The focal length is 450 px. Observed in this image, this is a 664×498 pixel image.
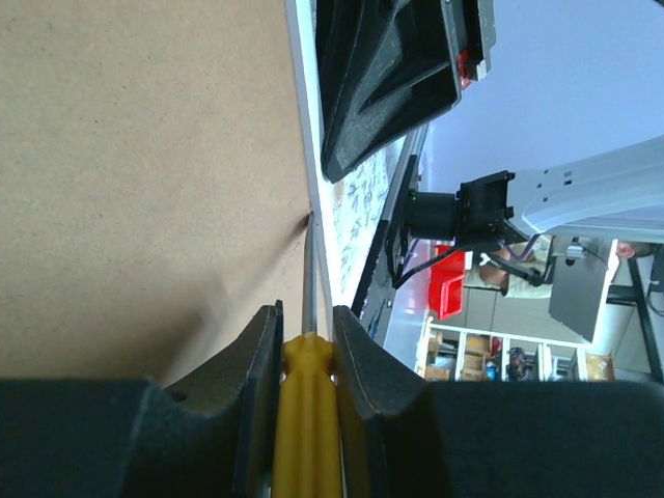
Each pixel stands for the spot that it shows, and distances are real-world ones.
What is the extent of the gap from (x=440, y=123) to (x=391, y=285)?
1.374ft

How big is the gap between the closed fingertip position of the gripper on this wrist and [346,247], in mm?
219

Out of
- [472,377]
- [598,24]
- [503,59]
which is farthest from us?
[472,377]

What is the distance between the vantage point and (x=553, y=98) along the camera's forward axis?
762 mm

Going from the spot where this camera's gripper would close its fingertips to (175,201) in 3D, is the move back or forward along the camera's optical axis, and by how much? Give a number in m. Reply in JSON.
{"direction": "back", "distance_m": 0.028}

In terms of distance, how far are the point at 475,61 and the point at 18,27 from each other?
0.661 ft

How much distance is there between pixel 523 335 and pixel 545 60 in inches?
170.72

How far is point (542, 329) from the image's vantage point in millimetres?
4567

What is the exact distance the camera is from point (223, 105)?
14.1cm

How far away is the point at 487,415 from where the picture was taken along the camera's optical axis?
0.107ft

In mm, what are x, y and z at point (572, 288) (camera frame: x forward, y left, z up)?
(1221, -647, -108)

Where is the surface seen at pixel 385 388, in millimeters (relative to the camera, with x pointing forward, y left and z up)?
(77, -9, -24)

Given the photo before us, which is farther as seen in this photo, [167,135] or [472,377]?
[472,377]

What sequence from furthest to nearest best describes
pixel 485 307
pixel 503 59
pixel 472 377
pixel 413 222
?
1. pixel 485 307
2. pixel 472 377
3. pixel 503 59
4. pixel 413 222

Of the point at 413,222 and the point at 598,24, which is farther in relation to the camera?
the point at 598,24

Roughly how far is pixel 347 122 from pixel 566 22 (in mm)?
637

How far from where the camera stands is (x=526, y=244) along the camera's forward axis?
0.561 m

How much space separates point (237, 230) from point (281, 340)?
49mm

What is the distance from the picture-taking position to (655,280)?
102.1 cm

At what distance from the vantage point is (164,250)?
118 millimetres

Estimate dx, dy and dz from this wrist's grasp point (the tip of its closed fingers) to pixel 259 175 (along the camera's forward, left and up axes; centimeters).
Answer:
(2.2, 2.0, 4.8)

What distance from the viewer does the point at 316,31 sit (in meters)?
0.218

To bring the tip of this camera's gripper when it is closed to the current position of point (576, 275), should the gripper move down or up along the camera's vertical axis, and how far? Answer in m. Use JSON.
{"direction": "down", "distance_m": 0.050}

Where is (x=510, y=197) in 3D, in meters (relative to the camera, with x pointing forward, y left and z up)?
(0.515, -0.203, 0.058)

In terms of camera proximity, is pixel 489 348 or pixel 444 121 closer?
pixel 444 121

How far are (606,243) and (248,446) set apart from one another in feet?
4.016

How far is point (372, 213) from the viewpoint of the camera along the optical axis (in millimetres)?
452
